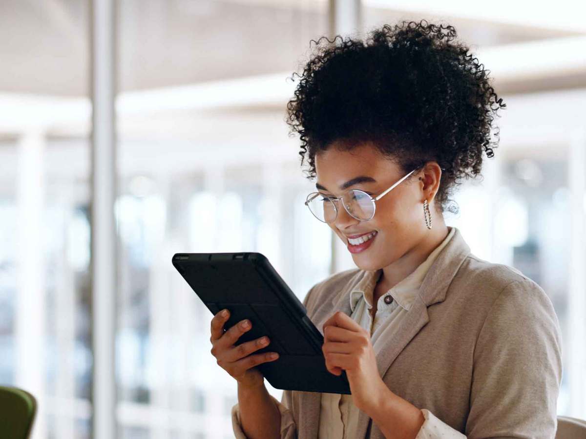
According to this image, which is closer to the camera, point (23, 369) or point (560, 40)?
point (560, 40)

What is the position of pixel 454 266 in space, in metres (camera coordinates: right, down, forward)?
(0.30, 0.09, 1.27)

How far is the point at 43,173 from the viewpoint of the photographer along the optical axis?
11.5 ft

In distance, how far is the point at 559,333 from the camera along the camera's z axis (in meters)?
1.16

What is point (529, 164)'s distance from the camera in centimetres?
270

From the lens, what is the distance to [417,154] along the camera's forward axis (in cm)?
128

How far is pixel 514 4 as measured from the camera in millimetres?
2400

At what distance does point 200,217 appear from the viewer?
3201 millimetres

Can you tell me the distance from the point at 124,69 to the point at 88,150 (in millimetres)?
428

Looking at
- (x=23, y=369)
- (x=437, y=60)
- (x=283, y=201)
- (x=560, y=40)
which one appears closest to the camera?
(x=437, y=60)

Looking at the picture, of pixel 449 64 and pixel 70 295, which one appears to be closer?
pixel 449 64

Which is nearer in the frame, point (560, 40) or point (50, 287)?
point (560, 40)

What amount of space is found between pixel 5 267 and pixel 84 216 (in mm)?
552

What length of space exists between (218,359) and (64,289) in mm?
2384

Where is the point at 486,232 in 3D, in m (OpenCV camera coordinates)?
(0.77, 0.05, 2.72)

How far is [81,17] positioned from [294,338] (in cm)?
264

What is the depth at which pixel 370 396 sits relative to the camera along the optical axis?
1088mm

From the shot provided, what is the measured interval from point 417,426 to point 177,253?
51 centimetres

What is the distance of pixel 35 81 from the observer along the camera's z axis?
345cm

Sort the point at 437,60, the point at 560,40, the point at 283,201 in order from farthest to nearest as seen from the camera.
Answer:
1. the point at 283,201
2. the point at 560,40
3. the point at 437,60

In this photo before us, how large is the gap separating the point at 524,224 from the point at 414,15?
3.01 feet

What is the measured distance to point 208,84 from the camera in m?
3.16

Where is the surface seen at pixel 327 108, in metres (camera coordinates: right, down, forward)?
(0.07, -0.21, 1.32)
